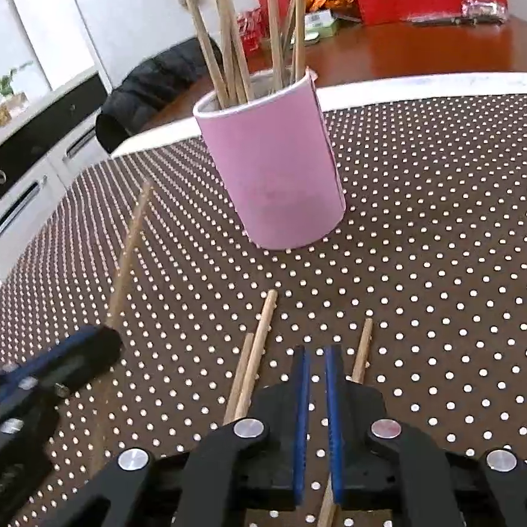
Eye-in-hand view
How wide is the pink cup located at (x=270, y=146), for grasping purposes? Roughly 0.075 meters.
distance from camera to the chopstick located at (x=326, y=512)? Roughly 0.136 meters.
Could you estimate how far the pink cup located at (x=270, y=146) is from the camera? Roughly 0.212 meters.
